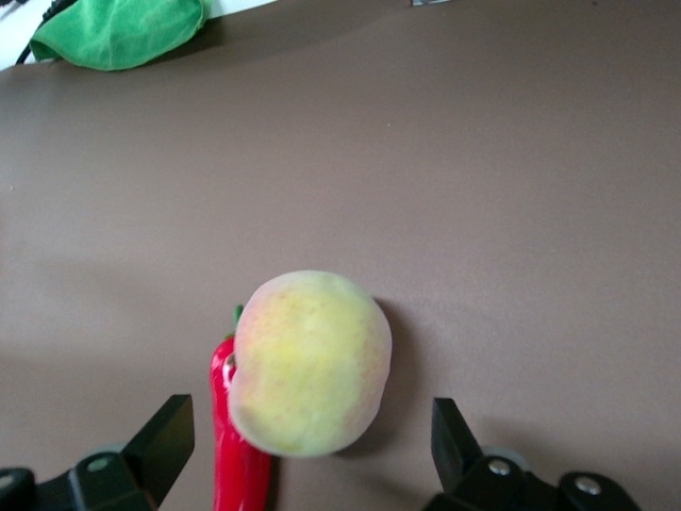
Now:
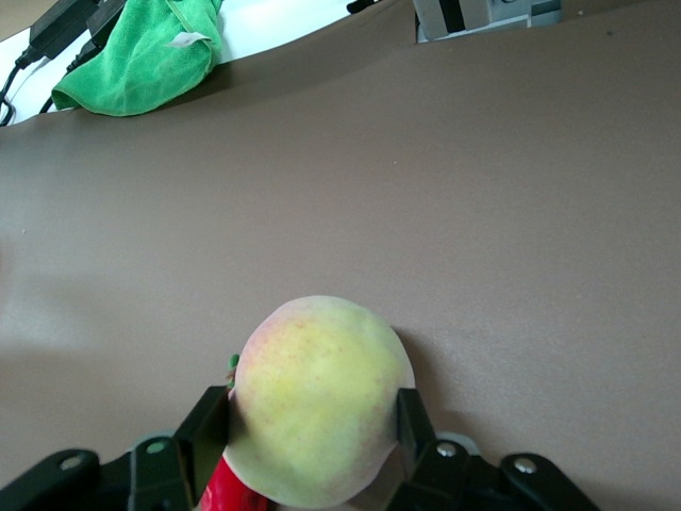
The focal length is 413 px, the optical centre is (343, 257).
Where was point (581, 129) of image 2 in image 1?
[563, 96]
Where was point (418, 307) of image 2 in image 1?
[409, 260]
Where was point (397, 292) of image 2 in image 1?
[390, 246]
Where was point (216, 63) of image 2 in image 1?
[207, 17]
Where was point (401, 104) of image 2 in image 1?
[395, 67]
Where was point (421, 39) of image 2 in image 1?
[416, 2]
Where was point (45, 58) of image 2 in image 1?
[15, 2]
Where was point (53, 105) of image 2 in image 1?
[31, 56]
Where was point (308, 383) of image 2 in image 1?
[316, 323]
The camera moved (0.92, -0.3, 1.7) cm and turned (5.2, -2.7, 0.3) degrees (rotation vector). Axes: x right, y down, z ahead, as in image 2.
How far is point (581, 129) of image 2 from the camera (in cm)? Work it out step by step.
Match in image 1: (563, 96)
Lens distortion: small
Without the rotation = (563, 96) rotated by (-5.2, 2.7, -0.3) degrees = (581, 133)
Parallax in y = 133 − 129 = 4 px, too small to triangulate
Estimated depth ≈ 20.2 cm
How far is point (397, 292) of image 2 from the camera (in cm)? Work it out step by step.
Match in image 1: (390, 246)
Lens distortion: small
Without the rotation = (390, 246) rotated by (-5.2, 2.7, -0.3) degrees = (410, 283)
Parallax in x = 410 − 397 = 13 px
Pixels from centre = 410 − 343 = 67 px
Depth = (focal length × move right − pixels from centre × move ahead) / parallax = (413 × 0.92 − 67 × 1.7) / 13 = (379.96 − 113.9) / 13 = 266.06 / 13 = 20.5 cm
